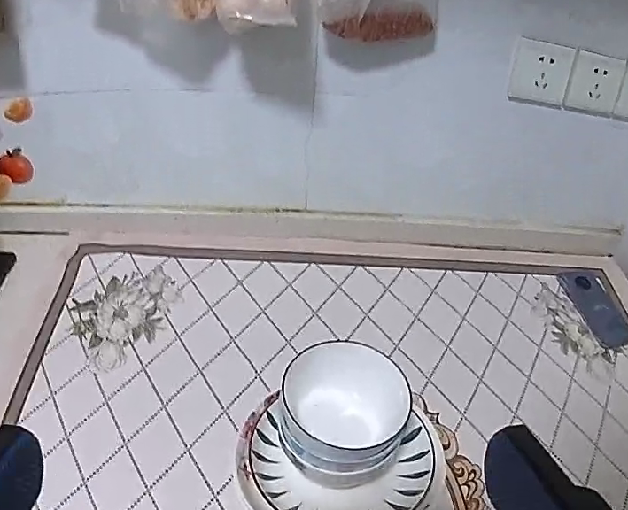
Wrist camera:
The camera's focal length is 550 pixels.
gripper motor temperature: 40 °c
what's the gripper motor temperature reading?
40 °c
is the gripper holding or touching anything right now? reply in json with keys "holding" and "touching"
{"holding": null, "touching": null}
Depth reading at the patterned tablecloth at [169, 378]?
approximately 23.9 inches
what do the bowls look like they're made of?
glazed ceramic or porcelain
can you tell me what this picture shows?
white bowls stacked on patterned plates sit on a diamond-patterned mat with flowers, with a phone off to the right and a pale wall with power outlets behind.
